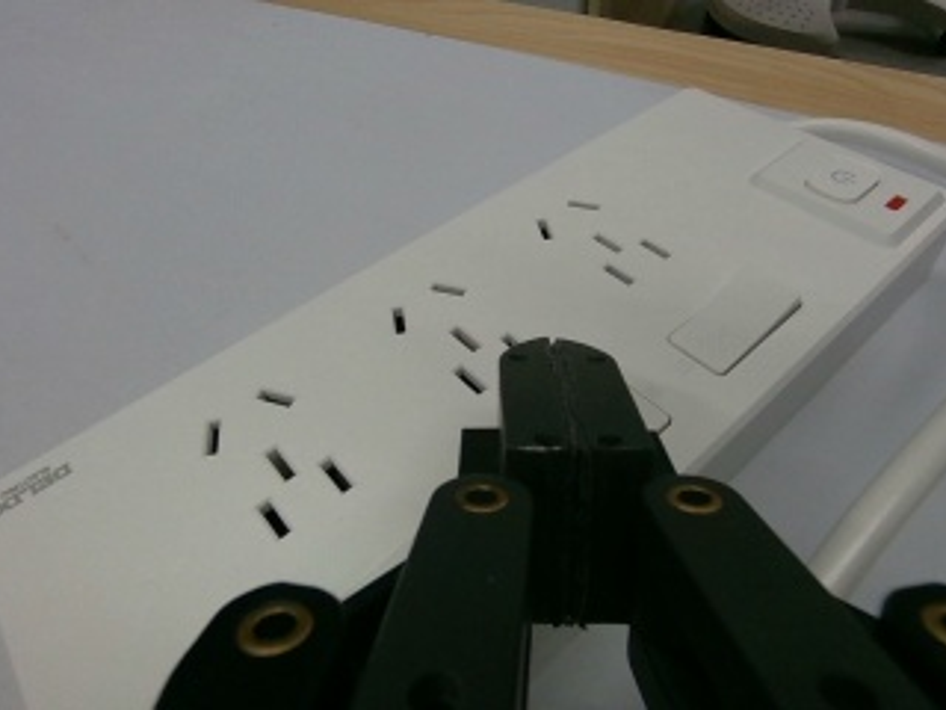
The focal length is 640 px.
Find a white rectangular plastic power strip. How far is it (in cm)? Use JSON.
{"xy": [710, 247], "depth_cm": 14.7}
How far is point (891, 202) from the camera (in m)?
0.15
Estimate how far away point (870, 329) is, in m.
0.15
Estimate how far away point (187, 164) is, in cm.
22.9
